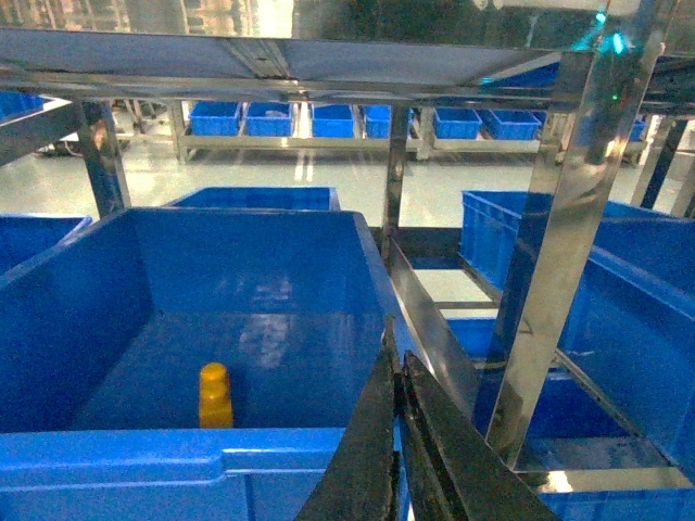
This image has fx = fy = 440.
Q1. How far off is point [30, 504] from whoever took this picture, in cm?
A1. 21.4 centimetres.

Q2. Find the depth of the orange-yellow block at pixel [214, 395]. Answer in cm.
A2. 42.9 centimetres.

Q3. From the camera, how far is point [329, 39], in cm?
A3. 22.8 centimetres.

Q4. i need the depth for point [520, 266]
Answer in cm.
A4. 32.6 centimetres.

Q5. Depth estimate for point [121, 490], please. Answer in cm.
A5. 21.6 centimetres.

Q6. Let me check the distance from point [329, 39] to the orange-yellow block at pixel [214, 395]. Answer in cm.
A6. 34.0 centimetres.

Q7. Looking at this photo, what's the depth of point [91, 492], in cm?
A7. 21.5 centimetres.

